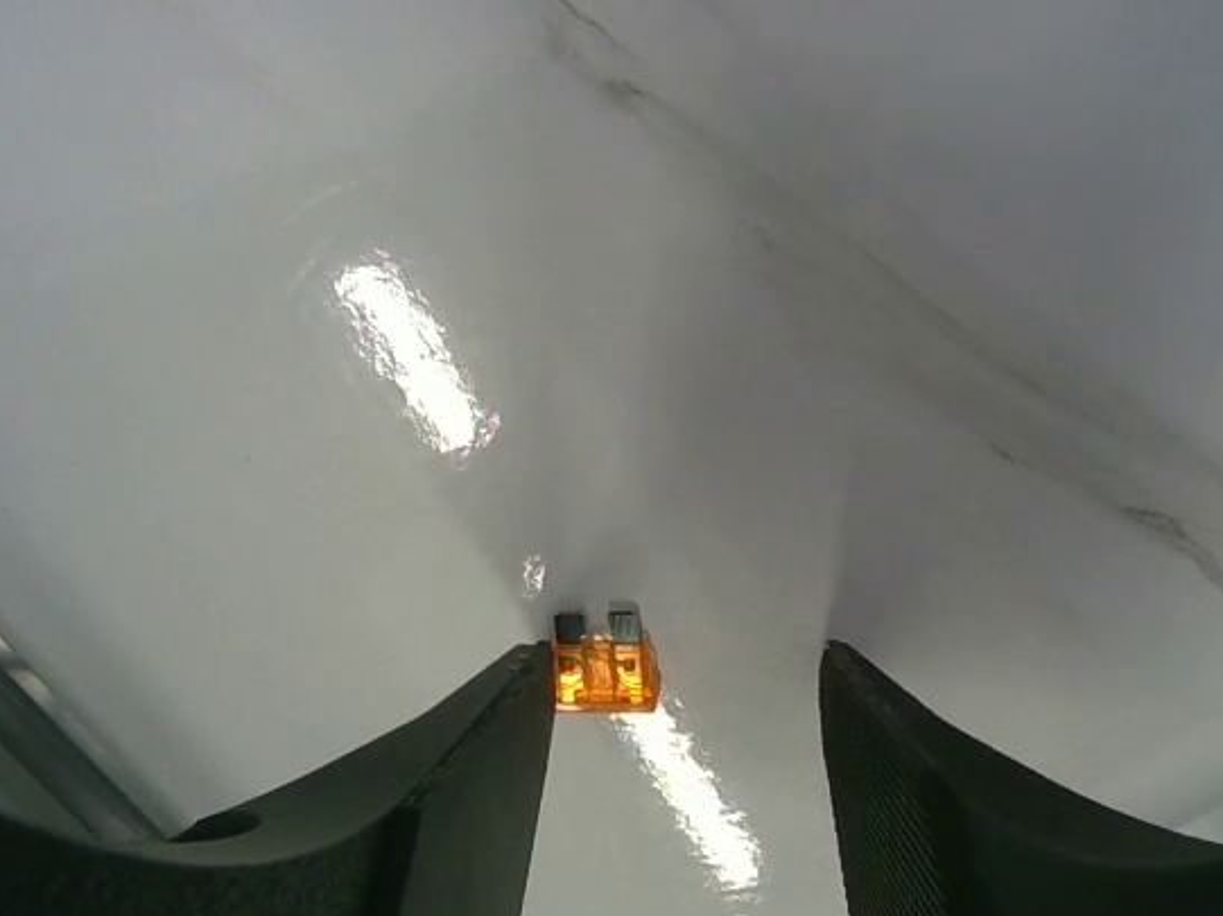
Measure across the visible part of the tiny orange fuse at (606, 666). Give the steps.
Physical size ≈ 1.5 cm
Edges: (606, 629), (606, 711)
Size in the image = 711 − 629 = 82 px
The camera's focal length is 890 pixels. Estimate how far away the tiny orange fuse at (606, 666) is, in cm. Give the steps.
Distance from the camera = focal length × physical size ÷ size in the image = 890 × 1.5 ÷ 82 = 16.3 cm
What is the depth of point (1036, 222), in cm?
12.0
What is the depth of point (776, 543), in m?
0.14
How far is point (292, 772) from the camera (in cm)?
17.4
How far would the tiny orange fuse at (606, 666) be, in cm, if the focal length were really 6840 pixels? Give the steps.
Distance from the camera = focal length × physical size ÷ size in the image = 6840 × 1.5 ÷ 82 = 125.1 cm
